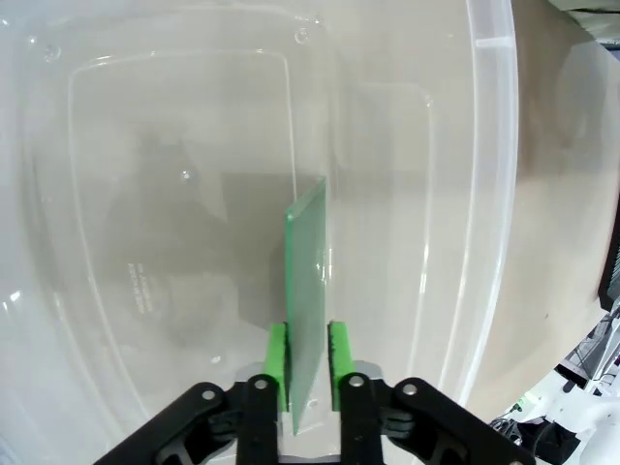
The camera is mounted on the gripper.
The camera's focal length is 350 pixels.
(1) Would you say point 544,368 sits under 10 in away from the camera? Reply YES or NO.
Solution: NO.
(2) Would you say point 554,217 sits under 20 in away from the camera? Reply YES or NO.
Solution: YES.
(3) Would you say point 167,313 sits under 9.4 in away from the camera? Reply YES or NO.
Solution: YES.
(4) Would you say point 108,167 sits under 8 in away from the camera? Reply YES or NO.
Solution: YES.
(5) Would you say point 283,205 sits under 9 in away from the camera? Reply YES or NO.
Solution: YES.
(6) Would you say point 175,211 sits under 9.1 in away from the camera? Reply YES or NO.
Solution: YES.
